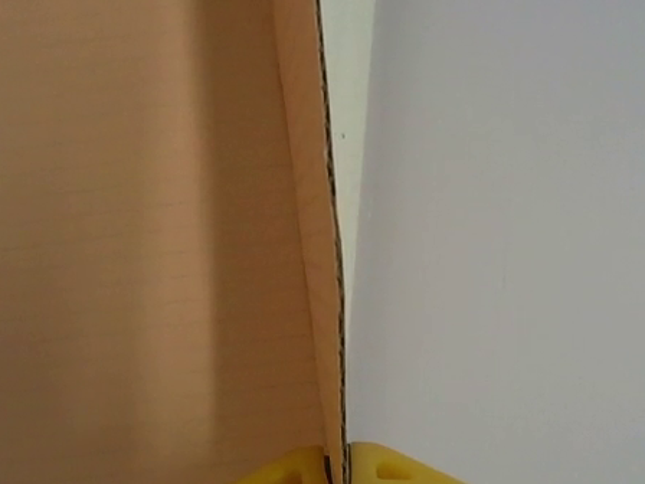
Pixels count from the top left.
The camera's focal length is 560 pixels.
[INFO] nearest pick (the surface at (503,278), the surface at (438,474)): surface at (438,474)
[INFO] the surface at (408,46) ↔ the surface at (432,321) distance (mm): 229
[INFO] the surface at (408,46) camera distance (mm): 470
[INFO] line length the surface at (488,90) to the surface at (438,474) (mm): 417
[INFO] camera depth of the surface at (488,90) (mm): 448
